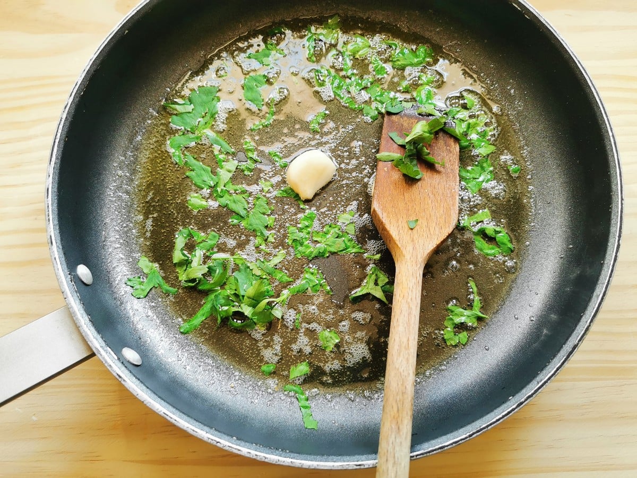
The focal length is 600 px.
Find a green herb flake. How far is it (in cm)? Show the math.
Position in the image: (462, 318)
Endpoints: (448, 344), (477, 288)
Apparent size = √((477 - 448)² + (344 - 288)²) = 63 px
Physical size ≈ 3.1 cm
Distance = focal length · physical size / apparent size = 600 · 3.1 / 63 = 29.5 cm
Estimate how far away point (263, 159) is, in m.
0.296
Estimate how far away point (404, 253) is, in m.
0.270
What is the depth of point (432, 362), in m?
0.291
